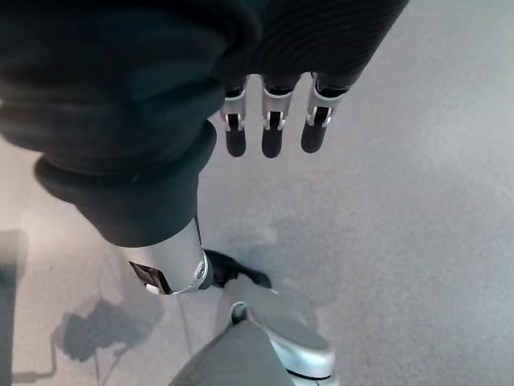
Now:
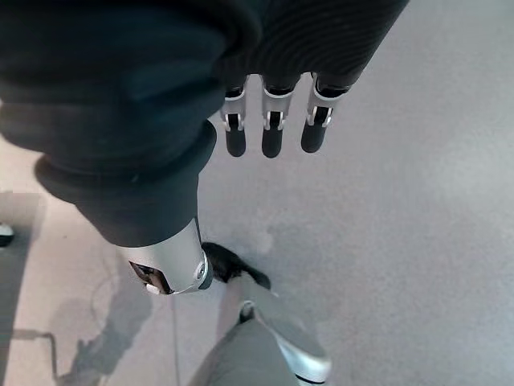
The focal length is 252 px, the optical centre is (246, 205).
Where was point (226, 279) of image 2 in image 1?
[223, 284]
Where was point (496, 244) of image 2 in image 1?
[491, 204]
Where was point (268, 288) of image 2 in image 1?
[268, 286]
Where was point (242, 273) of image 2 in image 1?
[240, 275]
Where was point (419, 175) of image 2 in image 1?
[403, 147]
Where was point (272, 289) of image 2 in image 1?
[272, 286]
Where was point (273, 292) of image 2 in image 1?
[272, 289]
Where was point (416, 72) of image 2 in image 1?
[384, 44]
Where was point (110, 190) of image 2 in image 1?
on the gripper
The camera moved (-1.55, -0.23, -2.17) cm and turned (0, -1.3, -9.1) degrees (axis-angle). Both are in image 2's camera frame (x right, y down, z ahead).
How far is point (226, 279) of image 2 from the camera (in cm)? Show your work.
Match in image 1: (223, 284)
Lens distortion: small
Without the rotation = (223, 284) rotated by (0, 1.3, 9.1) degrees = (217, 280)
Parallax in x = 217 - 226 = -9 px, too small to triangulate
Estimated depth ~ 54.7 cm
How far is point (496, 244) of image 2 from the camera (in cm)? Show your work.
Match in image 1: (491, 204)
Lens distortion: small
Without the rotation = (491, 204) rotated by (0, 1.3, 9.1) degrees = (499, 244)
Parallax in x = 499 - 496 = 3 px, too small to triangulate
Estimated depth ~ 55.6 cm
